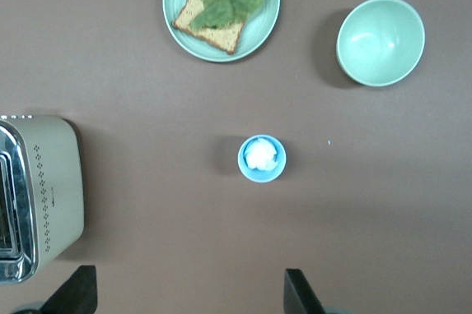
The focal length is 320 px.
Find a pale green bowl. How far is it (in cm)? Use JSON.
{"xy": [381, 34], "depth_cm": 53.5}
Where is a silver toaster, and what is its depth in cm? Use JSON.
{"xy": [19, 159], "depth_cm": 44.7}
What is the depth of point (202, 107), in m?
0.59
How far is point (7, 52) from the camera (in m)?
0.59
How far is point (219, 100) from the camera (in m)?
0.59
